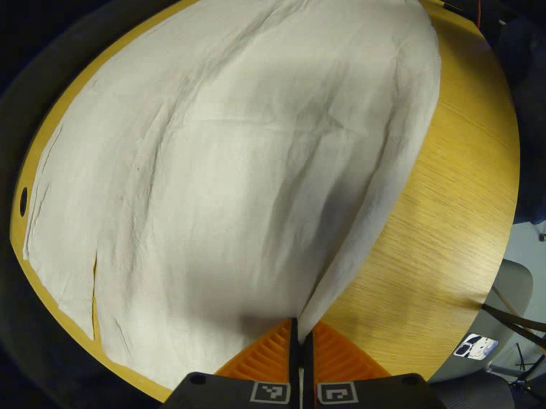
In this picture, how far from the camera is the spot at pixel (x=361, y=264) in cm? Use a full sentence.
From the lens, the spot at pixel (x=361, y=264) is about 11.9 cm away.
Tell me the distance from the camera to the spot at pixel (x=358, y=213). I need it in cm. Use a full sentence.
The estimated depth of the spot at pixel (x=358, y=213) from the camera is 11.9 cm.
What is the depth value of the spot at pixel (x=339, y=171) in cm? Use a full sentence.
From the lens, the spot at pixel (x=339, y=171) is about 12.2 cm away.
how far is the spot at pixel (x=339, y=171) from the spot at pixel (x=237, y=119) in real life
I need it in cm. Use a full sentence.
The distance from the spot at pixel (x=237, y=119) to the spot at pixel (x=339, y=171) is 7.3 cm.
